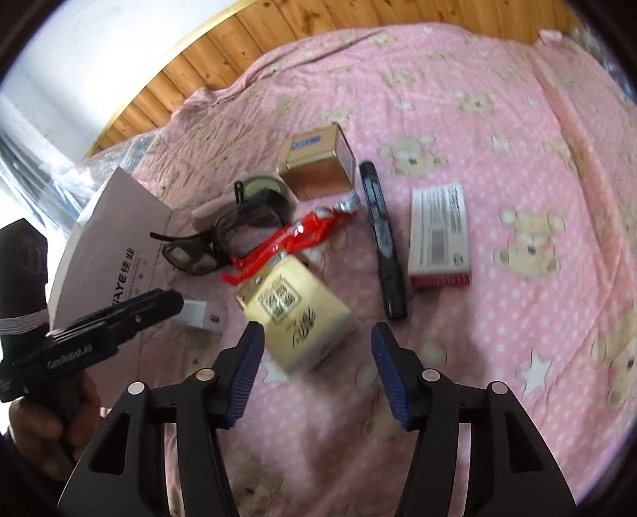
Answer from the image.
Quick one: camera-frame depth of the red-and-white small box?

5.2 inches

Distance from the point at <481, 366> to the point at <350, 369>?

3.1 inches

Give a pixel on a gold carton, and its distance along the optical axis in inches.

<297, 314>, 5.5 inches

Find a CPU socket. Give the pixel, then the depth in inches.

I can't see the CPU socket here.

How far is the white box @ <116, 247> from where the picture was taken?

9.2 inches

